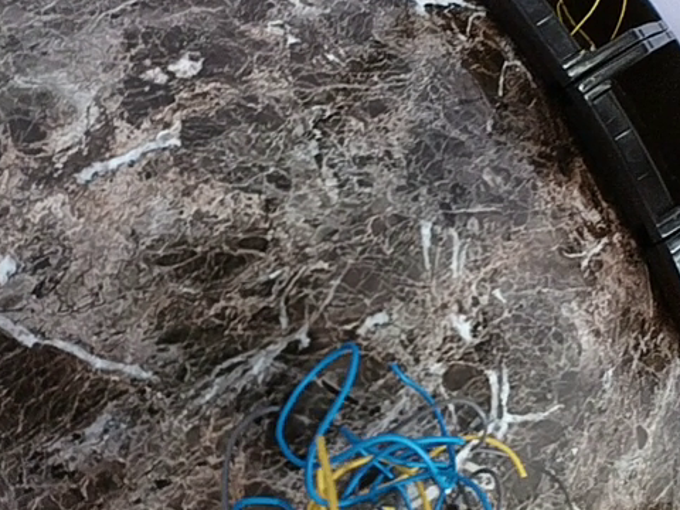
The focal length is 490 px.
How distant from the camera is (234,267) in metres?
0.170

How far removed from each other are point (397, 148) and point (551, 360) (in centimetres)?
13.4

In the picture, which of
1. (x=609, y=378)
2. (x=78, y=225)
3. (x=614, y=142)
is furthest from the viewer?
(x=614, y=142)

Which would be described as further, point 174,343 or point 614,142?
point 614,142

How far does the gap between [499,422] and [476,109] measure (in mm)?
172

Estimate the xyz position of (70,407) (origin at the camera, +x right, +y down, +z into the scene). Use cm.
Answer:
(-8.3, 4.6, 12.9)

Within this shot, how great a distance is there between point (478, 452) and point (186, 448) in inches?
4.84

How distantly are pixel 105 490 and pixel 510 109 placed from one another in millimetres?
291

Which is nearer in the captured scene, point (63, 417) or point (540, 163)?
point (63, 417)

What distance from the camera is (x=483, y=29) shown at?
30.7 centimetres

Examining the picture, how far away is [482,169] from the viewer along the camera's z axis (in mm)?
252

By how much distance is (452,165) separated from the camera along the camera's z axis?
0.241m

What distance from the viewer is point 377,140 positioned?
22.1 cm

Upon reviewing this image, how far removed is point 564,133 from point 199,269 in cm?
26.9

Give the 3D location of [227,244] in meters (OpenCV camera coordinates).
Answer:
(-0.040, -0.004, 0.171)

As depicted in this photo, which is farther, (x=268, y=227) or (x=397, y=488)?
(x=268, y=227)

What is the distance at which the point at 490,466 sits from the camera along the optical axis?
194 millimetres

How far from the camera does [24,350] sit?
12.7 cm

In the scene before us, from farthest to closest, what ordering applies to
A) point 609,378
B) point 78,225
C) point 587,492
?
point 609,378, point 587,492, point 78,225

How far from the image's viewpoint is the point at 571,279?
261 millimetres

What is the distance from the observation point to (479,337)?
0.213 m

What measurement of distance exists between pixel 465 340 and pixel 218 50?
168 mm

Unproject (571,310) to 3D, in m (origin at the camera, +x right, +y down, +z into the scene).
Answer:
(0.131, 0.030, 0.252)
